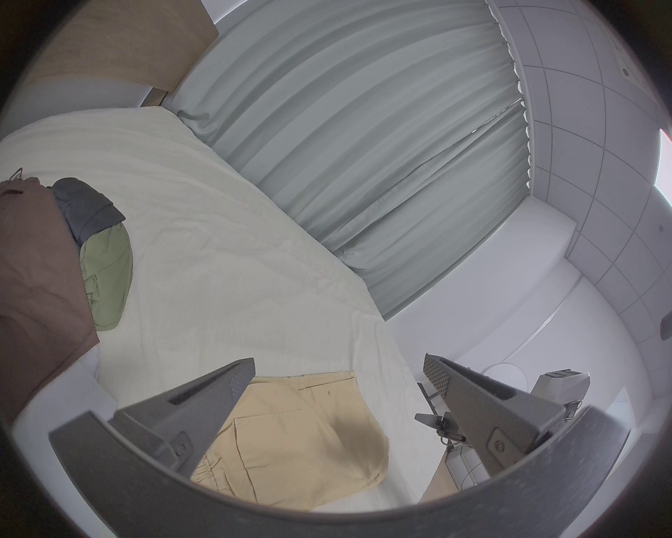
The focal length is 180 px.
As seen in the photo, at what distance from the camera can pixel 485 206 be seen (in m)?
1.506

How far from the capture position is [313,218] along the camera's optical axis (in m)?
1.238

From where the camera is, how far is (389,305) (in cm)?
206.2

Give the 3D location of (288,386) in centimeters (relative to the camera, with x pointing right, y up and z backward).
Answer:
(-8.1, -20.0, -27.4)

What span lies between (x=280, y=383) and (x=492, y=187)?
224.8cm

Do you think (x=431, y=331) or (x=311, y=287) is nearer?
(x=311, y=287)

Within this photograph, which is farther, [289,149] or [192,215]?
[289,149]

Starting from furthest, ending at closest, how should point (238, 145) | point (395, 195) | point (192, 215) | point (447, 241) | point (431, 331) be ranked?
point (431, 331), point (447, 241), point (395, 195), point (238, 145), point (192, 215)

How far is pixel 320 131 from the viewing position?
875 millimetres

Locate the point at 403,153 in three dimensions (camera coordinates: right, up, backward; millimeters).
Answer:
(461, 791, -1062)

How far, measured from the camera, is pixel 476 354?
5.519 feet

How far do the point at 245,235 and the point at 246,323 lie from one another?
32.6 cm

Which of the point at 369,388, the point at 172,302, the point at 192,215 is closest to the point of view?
the point at 172,302

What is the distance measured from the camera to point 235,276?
1.289 feet

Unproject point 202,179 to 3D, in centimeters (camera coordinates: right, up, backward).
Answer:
(-46.8, 31.8, -50.8)

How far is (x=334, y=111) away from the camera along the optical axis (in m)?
0.812

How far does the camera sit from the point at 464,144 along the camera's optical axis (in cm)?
103.7

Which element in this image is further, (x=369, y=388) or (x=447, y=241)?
(x=447, y=241)

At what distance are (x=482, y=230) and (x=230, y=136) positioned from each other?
244.6 cm

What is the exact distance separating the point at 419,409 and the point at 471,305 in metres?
1.551

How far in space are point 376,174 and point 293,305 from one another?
1.040 metres

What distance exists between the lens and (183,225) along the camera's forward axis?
334 mm

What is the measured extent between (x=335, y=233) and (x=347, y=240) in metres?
0.118
